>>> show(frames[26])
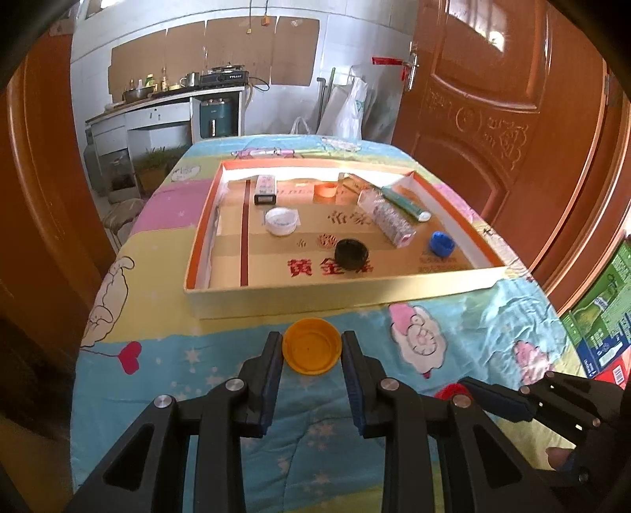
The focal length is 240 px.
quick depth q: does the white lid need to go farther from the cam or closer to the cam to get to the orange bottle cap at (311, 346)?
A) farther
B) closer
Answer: B
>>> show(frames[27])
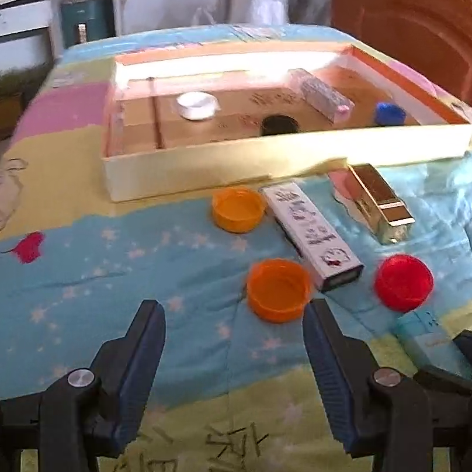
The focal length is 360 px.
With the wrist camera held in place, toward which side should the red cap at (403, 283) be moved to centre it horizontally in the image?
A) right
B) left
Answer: B
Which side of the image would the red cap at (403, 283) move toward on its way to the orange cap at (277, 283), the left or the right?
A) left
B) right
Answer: A
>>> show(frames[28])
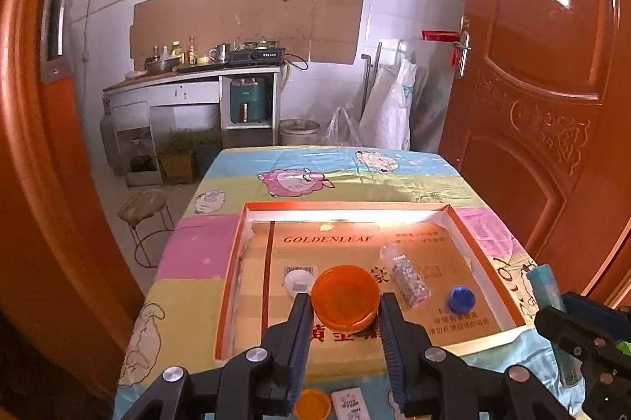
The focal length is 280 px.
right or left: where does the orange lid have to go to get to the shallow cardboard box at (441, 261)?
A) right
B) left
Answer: A
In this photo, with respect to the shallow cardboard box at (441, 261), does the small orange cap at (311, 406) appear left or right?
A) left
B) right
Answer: A
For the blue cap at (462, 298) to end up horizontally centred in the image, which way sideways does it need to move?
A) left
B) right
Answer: A
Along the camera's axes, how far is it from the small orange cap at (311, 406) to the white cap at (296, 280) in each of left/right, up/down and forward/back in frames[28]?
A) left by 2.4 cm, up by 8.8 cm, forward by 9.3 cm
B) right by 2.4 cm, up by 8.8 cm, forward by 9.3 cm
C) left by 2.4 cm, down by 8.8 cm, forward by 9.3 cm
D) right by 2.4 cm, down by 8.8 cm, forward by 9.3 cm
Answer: A
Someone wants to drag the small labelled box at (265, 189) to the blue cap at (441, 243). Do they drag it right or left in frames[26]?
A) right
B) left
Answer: A
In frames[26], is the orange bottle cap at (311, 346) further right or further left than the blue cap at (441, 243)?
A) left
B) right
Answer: A
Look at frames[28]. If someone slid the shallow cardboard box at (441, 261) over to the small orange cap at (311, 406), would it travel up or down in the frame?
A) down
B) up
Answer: A
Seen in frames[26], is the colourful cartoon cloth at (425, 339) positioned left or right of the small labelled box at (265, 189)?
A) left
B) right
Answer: B
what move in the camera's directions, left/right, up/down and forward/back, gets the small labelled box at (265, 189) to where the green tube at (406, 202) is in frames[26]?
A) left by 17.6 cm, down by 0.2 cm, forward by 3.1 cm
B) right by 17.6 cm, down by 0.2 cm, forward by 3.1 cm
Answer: B
